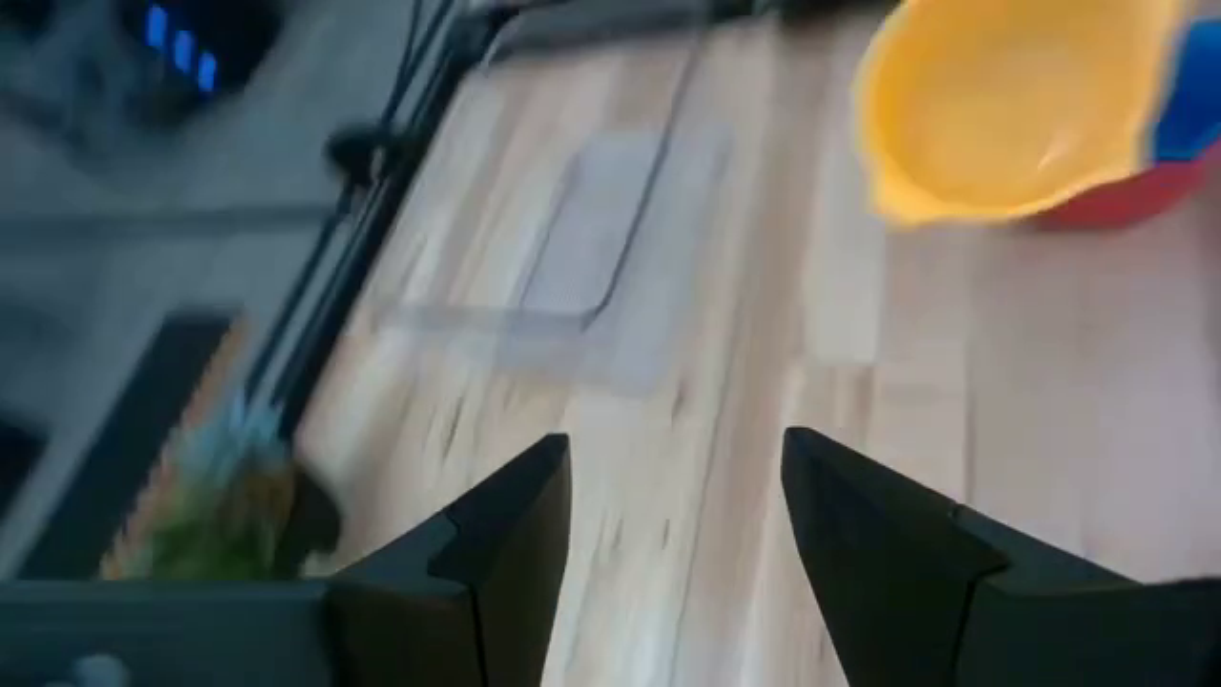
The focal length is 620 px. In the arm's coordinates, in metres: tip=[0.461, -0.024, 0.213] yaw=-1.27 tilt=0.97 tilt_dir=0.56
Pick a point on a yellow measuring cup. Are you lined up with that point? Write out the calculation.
Yellow measuring cup: pixel (1012, 84)
Where the gripper would land, going straight down: (809, 635)
Offset right in the image ≈ 0.101 m
Offset up in the image ≈ 0.128 m
Image right, in the arm's axes = (cos(yaw), sin(yaw)) = (cos(-1.27), sin(-1.27)) = (0.296, -0.955)
Image up, in the arm's axes = (-sin(yaw), cos(yaw)) = (0.955, 0.296)
Move = offset right × image right + offset up × image up = 0.101 × (0.296, -0.955) + 0.128 × (0.955, 0.296) = (0.152, -0.059) m
Goal = tip + move = (0.461, -0.024) + (0.152, -0.059) = (0.613, -0.083) m
Distance to move = √(0.152² + (-0.059)²) = 0.163 m
Lined up (within 0.02 m)? 0.163 ≥ 0.02, so no
